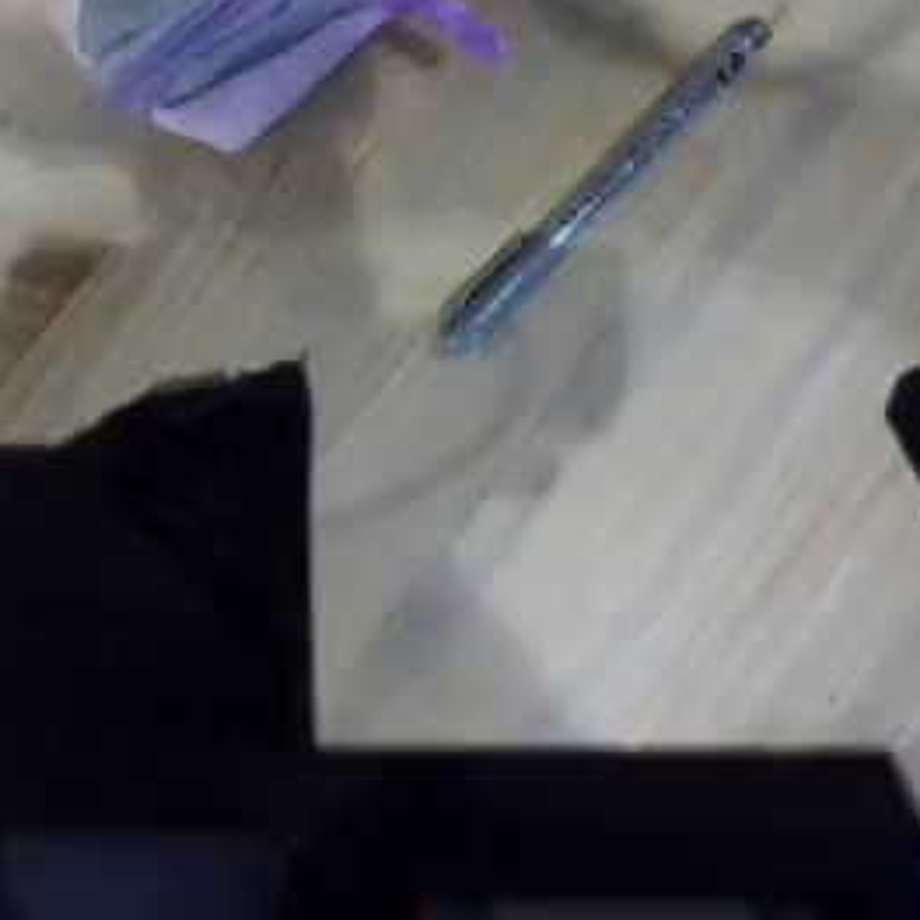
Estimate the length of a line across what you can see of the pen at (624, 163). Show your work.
Actual size ≈ 14.6 cm
Edge pixels: (439, 348), (766, 22)
Apparent size = √((766 - 439)² + (348 - 22)²) = 462 px
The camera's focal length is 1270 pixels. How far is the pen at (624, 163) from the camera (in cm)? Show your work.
Depth = focal length · actual size / apparent size = 1270 · 14.6 / 462 = 40.1 cm
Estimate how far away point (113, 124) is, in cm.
37.5
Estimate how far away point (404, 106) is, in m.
0.390
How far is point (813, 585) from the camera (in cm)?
42.7
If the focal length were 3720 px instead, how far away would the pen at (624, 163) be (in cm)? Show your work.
Depth = focal length · actual size / apparent size = 3720 · 14.6 / 462 = 117.6 cm
